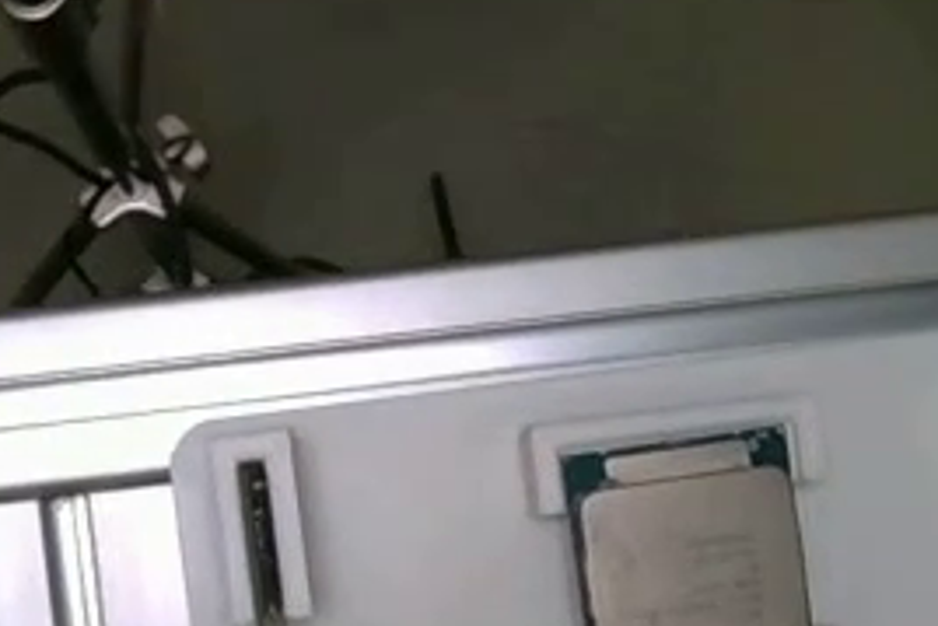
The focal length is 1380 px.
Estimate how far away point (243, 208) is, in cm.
111.5
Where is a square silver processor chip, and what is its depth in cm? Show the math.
Position in the image: (698, 592)
Edge pixels: (591, 600), (802, 571)
Size in pixels = √((802 − 591)² + (600 − 571)²) = 213 px
Physical size ≈ 4.2 cm
Distance from the camera = focal length × physical size ÷ size in pixels = 1380 × 4.2 ÷ 213 = 27.2 cm
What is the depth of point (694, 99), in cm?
113.8
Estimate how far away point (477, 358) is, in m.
0.289
